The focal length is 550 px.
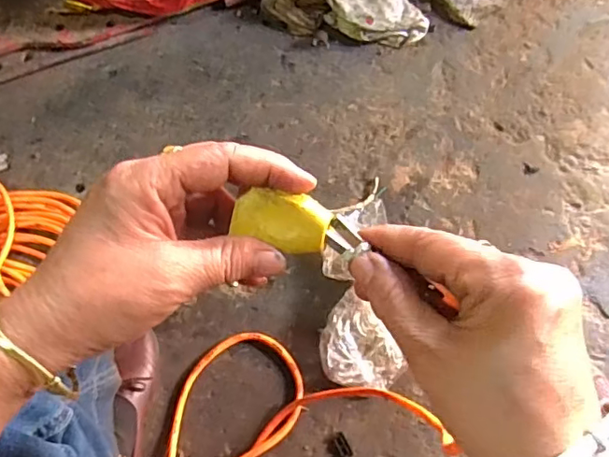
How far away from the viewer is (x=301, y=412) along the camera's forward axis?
694mm

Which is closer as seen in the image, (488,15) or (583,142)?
(583,142)

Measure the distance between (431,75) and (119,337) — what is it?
77.0cm

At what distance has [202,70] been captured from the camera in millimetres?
897

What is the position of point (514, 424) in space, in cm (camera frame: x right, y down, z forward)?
(7.4, 6.9, 19.6)

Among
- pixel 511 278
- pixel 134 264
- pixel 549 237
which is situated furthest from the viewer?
pixel 549 237

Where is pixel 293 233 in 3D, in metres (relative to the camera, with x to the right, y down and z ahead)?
(-0.005, 0.002, 0.255)

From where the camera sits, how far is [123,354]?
2.265 feet

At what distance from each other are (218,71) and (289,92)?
0.124 m

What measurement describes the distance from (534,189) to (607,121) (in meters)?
0.168

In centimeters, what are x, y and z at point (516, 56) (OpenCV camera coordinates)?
(34.1, -27.5, 89.0)

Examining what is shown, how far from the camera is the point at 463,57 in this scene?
894 millimetres

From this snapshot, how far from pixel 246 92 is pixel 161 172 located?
0.682 meters

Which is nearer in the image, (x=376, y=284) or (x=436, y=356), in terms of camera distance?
(x=436, y=356)

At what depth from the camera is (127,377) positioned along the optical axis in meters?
0.684

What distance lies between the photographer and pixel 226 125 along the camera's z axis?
862 mm

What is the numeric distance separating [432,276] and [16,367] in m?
0.169

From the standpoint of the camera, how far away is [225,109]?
2.860ft

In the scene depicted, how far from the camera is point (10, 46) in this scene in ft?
2.923

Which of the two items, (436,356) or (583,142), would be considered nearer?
(436,356)

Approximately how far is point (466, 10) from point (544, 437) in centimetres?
85.4

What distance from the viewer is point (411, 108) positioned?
2.828ft

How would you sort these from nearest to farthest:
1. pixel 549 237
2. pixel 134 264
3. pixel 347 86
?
1. pixel 134 264
2. pixel 549 237
3. pixel 347 86
